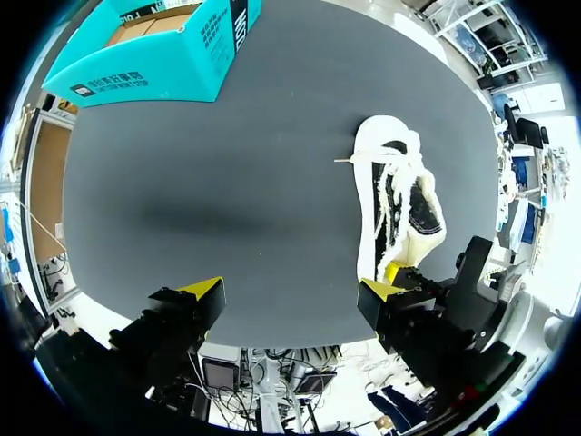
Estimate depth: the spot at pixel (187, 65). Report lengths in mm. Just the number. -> 124
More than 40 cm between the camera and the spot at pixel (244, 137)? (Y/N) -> N
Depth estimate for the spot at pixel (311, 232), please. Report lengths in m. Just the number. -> 0.252
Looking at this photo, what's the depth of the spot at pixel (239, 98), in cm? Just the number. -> 21.9
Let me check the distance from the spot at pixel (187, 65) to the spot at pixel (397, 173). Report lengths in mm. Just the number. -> 246
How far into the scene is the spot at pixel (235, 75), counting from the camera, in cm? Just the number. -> 21.4
